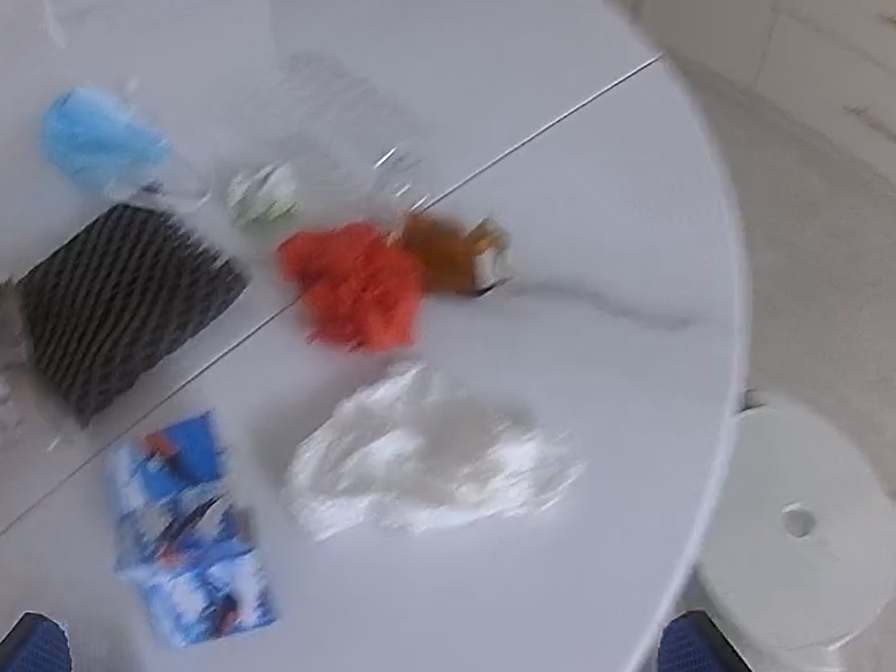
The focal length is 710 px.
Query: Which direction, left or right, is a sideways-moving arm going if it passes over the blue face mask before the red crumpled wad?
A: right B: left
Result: A: right
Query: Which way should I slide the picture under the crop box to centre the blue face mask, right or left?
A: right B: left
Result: A: right
